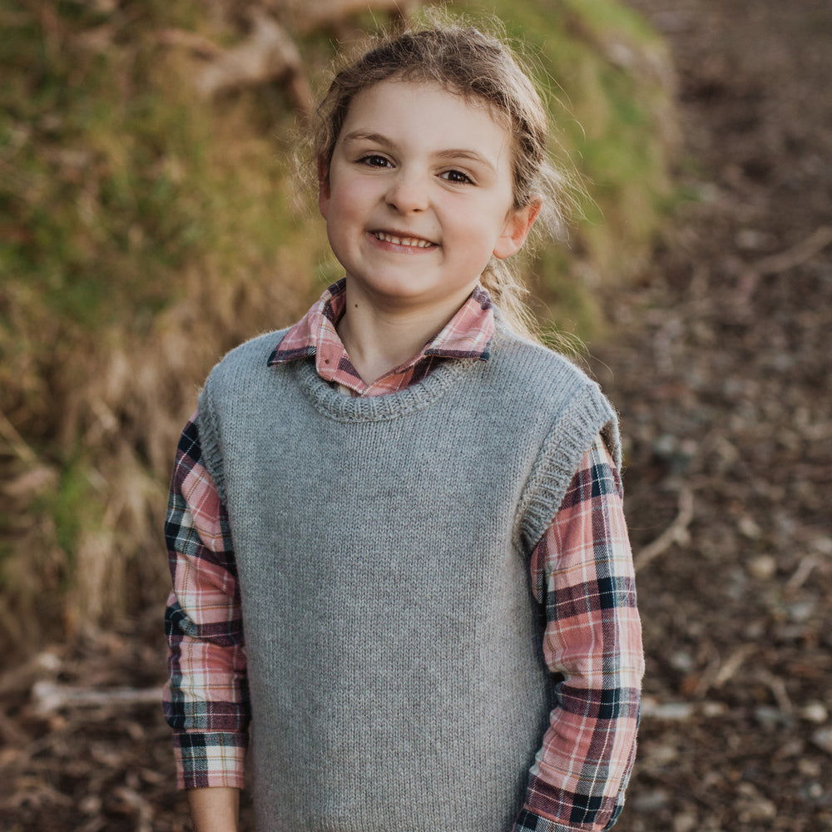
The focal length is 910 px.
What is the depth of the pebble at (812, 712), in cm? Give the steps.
Endpoints: (800, 712), (828, 713)
Actual size ~ 7.9 cm
Size in the image = sqrt((828 - 800)**2 + (713 - 712)**2) = 28 px
Distance = focal length * actual size / size in the image = 910 * 7.9 / 28 = 256.8 cm
